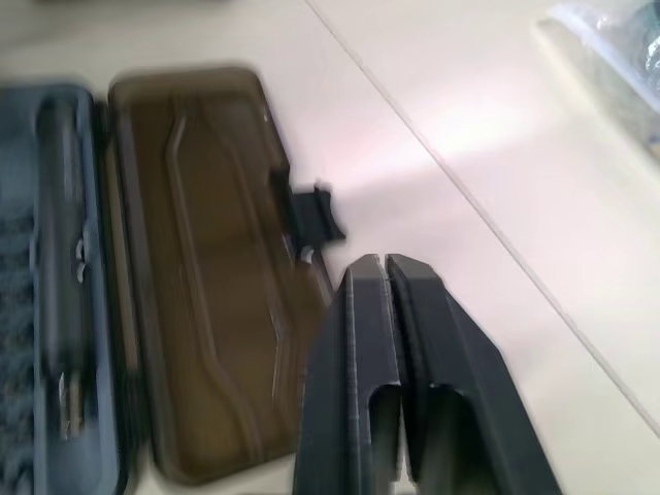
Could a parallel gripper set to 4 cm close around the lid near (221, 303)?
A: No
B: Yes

A

